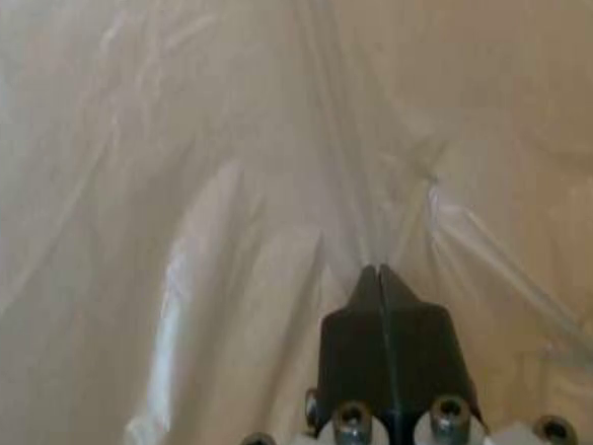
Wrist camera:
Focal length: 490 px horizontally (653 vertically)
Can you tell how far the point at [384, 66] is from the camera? That's 17.8 cm.
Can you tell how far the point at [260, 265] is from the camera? That's 17.4 cm.
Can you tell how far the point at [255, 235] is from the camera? That's 17.6 cm.
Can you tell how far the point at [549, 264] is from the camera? That's 16.7 cm.
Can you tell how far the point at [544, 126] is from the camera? That's 17.5 cm.
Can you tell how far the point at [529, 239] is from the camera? That's 16.9 cm.
